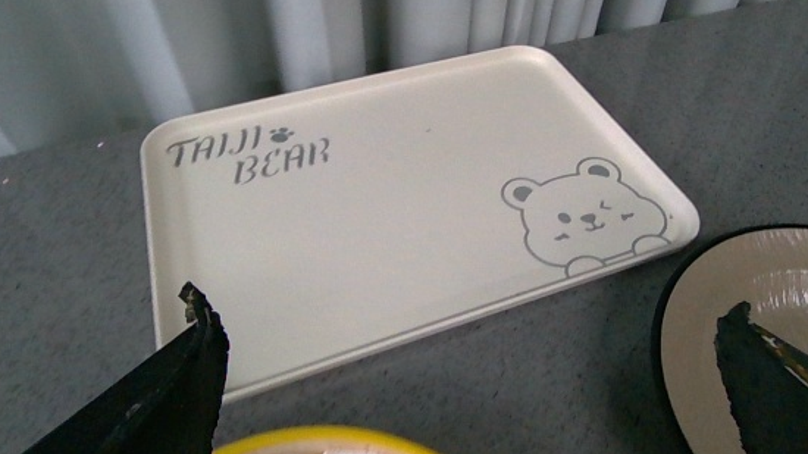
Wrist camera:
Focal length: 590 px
(1) How much more forward travel do the fingers need to be level with the tray seen at column 362, row 216?
Solution: The along-axis distance from the fingertips to the tray seen at column 362, row 216 works out to 31.2cm.
(2) is the tray seen at column 362, row 216 on the gripper's right side
Solution: No.
